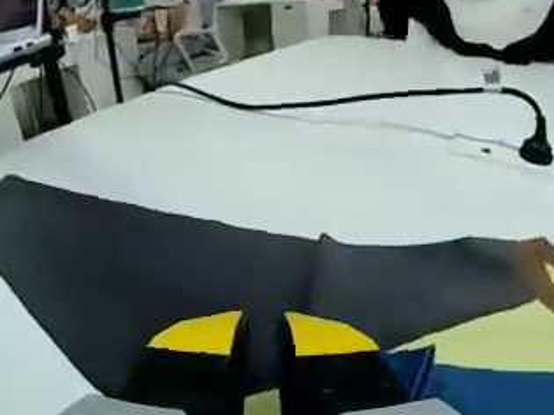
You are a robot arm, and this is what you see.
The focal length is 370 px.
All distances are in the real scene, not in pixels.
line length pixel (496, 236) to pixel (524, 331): 8.3 cm
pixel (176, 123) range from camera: 41.8 cm
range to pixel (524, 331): 14.6 cm
